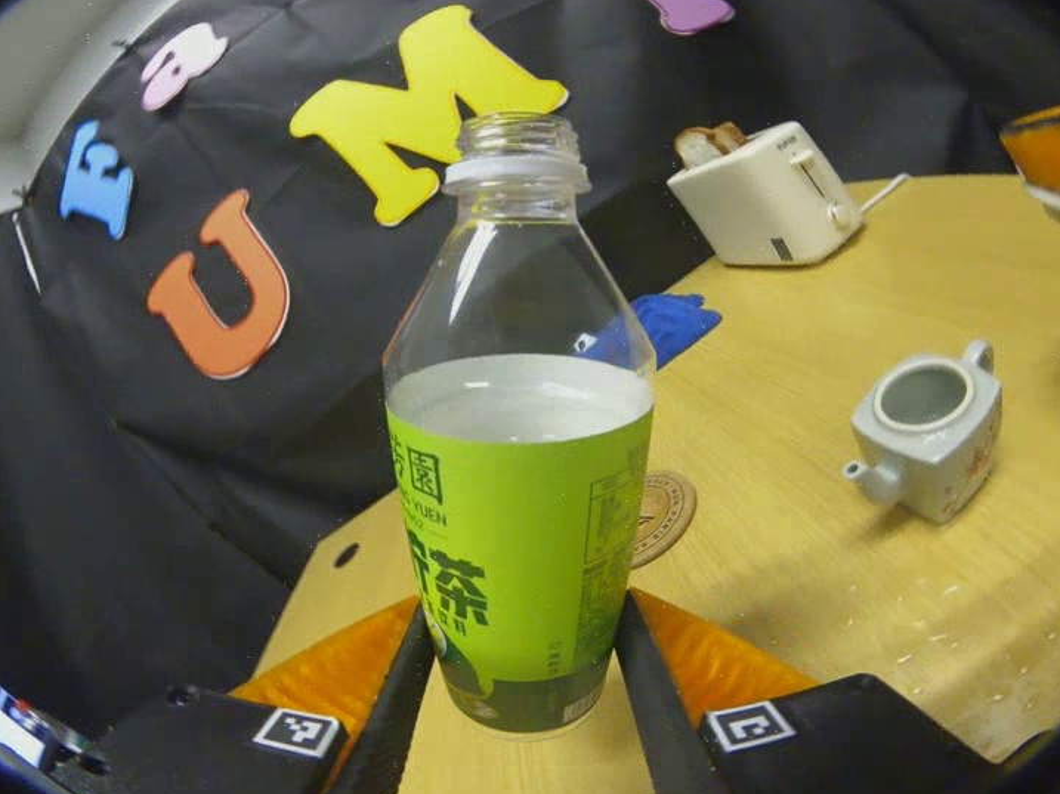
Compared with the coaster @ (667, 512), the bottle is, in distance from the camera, closer.
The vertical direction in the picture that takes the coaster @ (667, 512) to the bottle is up.
